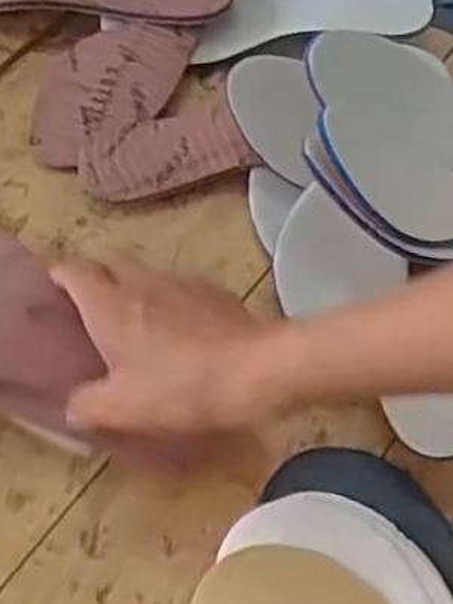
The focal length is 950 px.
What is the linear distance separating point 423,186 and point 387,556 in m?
0.210

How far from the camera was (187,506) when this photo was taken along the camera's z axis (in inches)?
20.35

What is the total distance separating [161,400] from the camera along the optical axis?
16.87 inches

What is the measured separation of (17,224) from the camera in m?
0.605

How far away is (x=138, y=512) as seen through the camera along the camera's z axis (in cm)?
51.7

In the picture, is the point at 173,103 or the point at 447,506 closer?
the point at 447,506

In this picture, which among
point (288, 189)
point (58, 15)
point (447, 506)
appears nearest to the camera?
point (447, 506)

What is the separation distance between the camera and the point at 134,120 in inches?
24.15

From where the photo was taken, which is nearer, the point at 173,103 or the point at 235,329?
the point at 235,329

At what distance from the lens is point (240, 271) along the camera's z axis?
1.897 ft

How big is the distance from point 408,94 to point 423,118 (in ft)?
0.057

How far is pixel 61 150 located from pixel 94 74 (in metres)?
0.057

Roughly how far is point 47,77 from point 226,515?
0.310 meters

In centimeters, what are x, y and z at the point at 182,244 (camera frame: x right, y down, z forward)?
(-2.7, -3.6, 58.6)

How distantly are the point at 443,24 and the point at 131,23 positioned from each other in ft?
0.754

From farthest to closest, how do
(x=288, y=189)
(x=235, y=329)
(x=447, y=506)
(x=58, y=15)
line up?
(x=58, y=15) → (x=288, y=189) → (x=447, y=506) → (x=235, y=329)

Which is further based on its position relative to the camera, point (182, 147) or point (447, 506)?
point (182, 147)

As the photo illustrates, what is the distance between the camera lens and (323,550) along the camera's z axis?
49.3 cm

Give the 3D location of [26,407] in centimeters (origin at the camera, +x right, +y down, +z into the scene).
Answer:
(-10.3, 5.4, 50.6)

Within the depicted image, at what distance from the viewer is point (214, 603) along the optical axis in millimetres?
481

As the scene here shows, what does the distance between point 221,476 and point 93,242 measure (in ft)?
0.550

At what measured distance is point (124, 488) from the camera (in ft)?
1.713

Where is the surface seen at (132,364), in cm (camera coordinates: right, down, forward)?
(-4.3, 2.8, 44.3)
